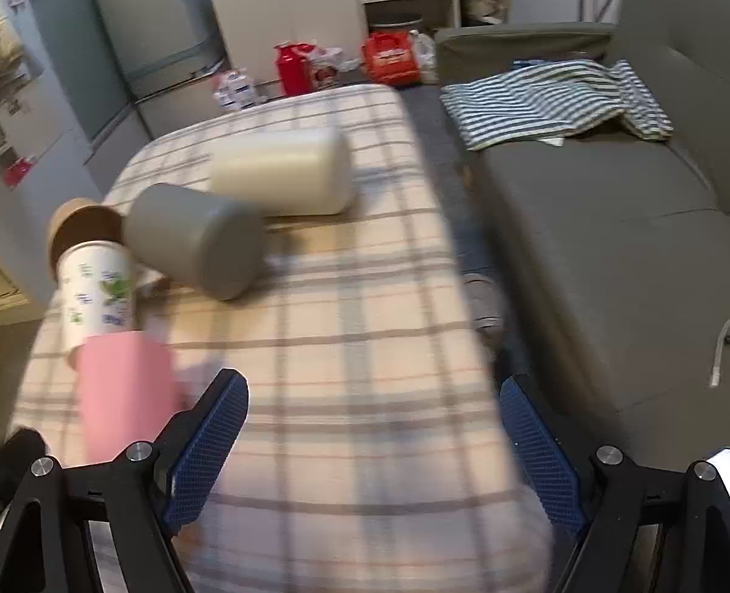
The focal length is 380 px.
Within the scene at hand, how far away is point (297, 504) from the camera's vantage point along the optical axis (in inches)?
6.70

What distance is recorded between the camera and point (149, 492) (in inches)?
2.49

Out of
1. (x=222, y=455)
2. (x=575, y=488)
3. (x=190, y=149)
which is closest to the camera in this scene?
(x=575, y=488)

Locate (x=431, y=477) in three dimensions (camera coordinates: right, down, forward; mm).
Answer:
(32, 90, 169)

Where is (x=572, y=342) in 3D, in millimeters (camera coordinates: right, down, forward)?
(267, 63, 434)

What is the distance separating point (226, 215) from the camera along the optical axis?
0.721 ft

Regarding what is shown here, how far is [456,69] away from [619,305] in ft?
2.486

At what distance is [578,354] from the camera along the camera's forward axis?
42.1 centimetres

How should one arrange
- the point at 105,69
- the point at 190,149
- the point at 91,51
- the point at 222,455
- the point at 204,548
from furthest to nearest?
the point at 105,69 > the point at 91,51 > the point at 190,149 > the point at 204,548 > the point at 222,455

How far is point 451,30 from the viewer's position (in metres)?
0.809

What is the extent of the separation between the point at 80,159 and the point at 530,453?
1760mm

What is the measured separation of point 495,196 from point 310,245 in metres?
0.482

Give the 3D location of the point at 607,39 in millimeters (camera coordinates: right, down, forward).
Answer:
(685, -719, 713)

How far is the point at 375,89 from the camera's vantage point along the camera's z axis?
0.441 meters

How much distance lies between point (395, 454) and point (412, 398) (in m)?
0.032

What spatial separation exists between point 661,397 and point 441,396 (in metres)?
0.352

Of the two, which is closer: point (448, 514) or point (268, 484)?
point (448, 514)

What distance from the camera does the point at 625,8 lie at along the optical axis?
0.581 metres

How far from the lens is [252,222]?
23.9cm

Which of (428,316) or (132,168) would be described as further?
(132,168)

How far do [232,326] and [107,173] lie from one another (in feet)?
5.568

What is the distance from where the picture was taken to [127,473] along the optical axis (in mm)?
64

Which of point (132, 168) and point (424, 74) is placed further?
point (424, 74)
